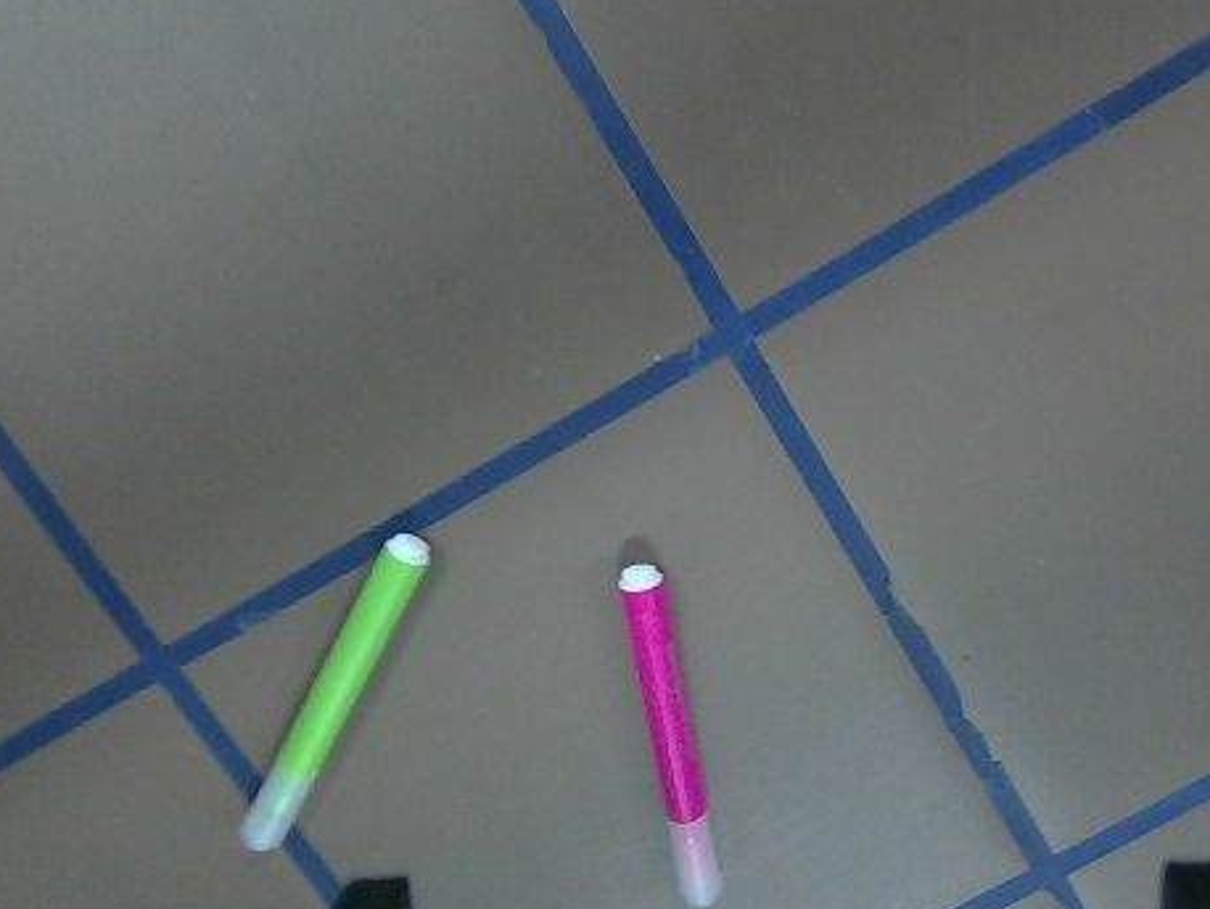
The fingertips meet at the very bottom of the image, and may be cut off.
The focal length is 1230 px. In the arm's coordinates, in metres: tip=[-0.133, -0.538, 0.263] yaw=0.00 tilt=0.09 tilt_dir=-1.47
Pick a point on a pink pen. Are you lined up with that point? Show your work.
Pink pen: pixel (640, 580)
Spot straight below the gripper: (717, 470)
Error right in the image ≈ -0.028 m
Error up in the image ≈ -0.037 m
Image right, in the arm's axes = (cos(yaw), sin(yaw)) = (cos(0.00), sin(0.00)) = (1.000, 0.000)
Image up, in the arm's axes = (-sin(yaw), cos(yaw)) = (0.000, 1.000)
Move = error right * image right + error up * image up = -0.028 * (1.000, 0.000) + (-0.037) * (0.000, 1.000) = (-0.028, -0.037) m
Goal = tip + move = (-0.133, -0.538) + (-0.028, -0.037) = (-0.161, -0.575) m
Length of the move = sqrt((-0.028)^2 + (-0.037)^2) = 0.046 m
Lined up (within 0.02 m)? 0.046 >= 0.02, so no
